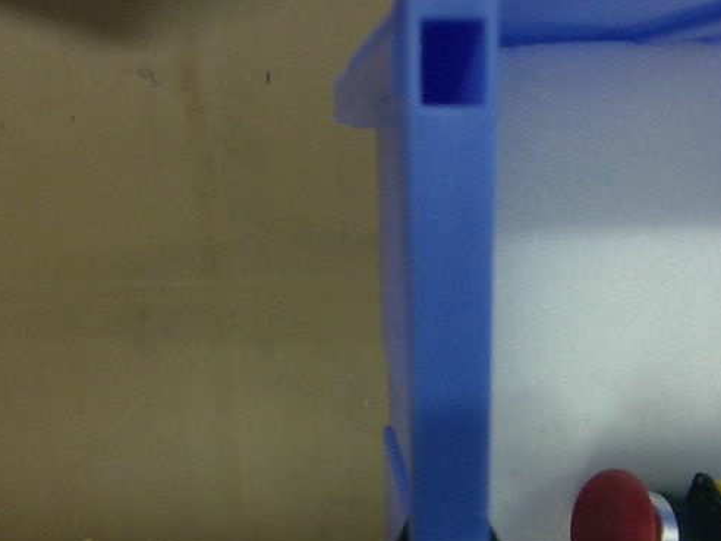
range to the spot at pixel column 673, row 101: 7.8 inches
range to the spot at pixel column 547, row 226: 7.9 inches
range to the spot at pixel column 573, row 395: 8.3 inches
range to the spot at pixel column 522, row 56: 7.5 inches
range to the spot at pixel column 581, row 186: 7.9 inches
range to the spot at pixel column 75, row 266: 15.3 inches
